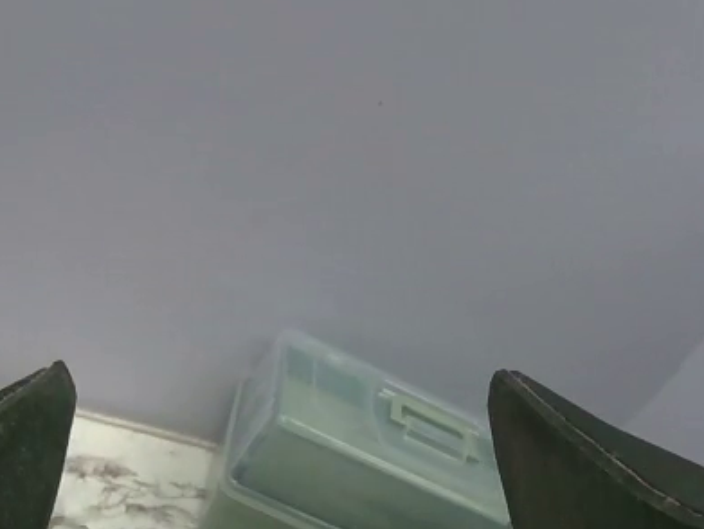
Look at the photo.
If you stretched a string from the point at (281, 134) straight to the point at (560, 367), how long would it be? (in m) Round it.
0.54
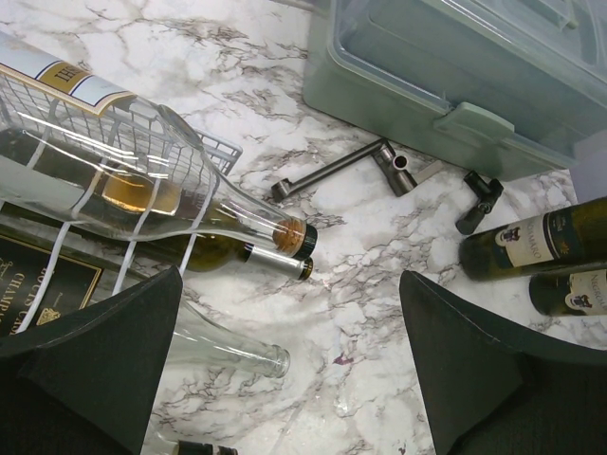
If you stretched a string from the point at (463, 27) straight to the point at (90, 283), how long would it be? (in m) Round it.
0.40
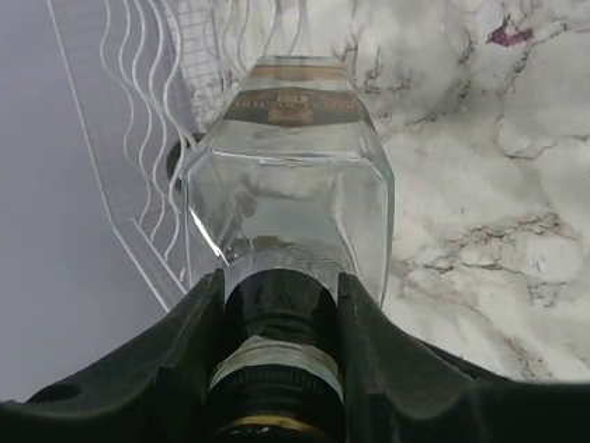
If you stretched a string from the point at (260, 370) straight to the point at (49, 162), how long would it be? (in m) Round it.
0.66
